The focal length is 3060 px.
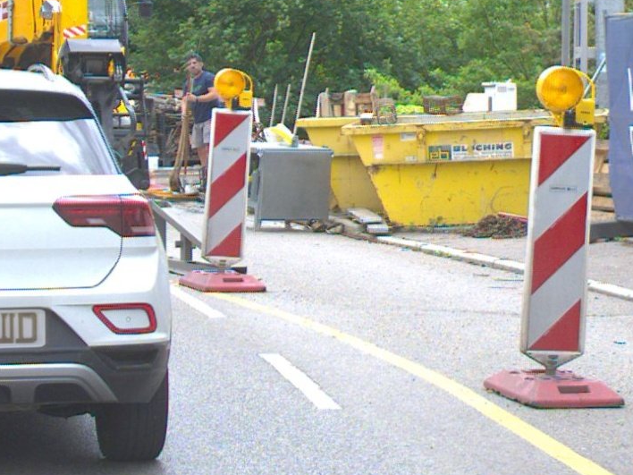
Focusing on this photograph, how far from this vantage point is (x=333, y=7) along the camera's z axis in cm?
7171

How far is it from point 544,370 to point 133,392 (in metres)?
5.14

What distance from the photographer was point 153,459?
11410mm

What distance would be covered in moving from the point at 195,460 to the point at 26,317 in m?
1.02

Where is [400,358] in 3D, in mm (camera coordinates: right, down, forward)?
(457, 645, 16544)

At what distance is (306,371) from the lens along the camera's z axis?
1570 centimetres

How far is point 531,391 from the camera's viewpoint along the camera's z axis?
1426 centimetres

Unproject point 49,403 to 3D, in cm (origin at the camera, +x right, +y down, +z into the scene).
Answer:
(-94, 58, 1083)

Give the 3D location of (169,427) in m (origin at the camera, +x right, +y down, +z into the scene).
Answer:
(-0.55, 0.70, 11.37)

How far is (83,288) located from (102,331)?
0.19m

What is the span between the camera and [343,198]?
3101 centimetres

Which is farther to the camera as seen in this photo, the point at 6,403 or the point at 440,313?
the point at 440,313

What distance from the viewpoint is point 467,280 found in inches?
917

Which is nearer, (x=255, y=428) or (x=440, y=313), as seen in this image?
(x=255, y=428)

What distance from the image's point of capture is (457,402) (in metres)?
14.3

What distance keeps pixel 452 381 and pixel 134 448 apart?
373 cm

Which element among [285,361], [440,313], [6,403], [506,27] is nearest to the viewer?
[6,403]

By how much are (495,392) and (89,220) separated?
13.7 ft

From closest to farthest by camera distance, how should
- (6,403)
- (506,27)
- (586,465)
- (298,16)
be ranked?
(6,403) < (586,465) < (506,27) < (298,16)

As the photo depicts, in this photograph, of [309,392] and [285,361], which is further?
[285,361]

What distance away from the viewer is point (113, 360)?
35.7ft

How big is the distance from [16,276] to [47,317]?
0.62 feet

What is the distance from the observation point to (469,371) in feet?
51.8
